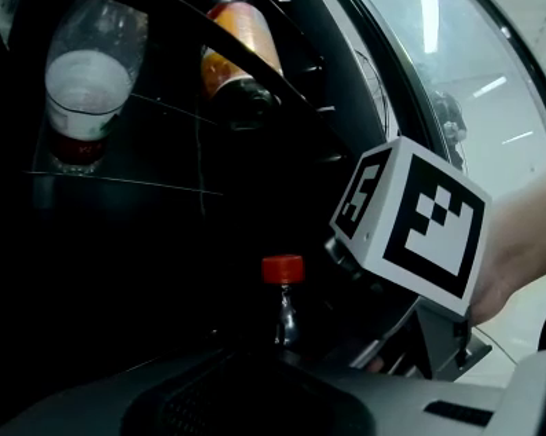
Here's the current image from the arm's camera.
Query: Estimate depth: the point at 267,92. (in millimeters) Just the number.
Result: 138
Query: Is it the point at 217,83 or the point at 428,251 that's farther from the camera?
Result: point at 217,83
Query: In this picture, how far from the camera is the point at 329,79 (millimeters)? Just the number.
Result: 261
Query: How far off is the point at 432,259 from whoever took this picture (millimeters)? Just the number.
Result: 82
